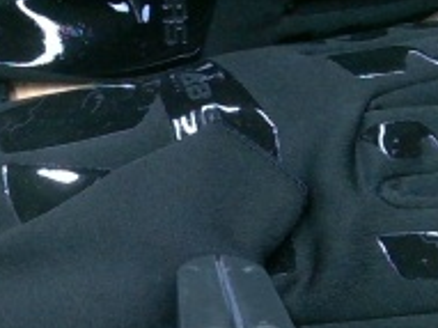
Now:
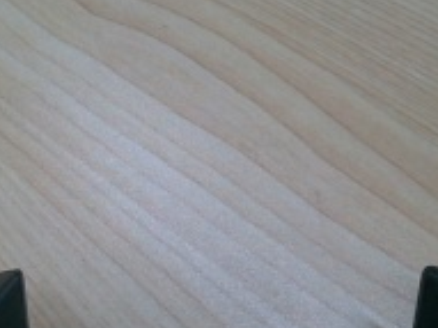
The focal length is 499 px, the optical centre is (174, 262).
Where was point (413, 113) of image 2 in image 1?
out of view
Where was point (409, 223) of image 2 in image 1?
out of view
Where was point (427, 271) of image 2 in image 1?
on the gripper
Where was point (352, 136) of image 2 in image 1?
out of view
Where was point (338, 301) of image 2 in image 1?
out of view
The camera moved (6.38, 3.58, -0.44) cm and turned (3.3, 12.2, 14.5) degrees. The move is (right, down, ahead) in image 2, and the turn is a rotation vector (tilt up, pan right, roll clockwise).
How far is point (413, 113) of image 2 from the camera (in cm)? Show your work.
Match in image 1: out of view, so can't triangulate
Estimated depth ≈ 13.8 cm
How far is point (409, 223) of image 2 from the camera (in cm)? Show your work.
Match in image 1: out of view, so can't triangulate
Estimated depth ≈ 12.0 cm
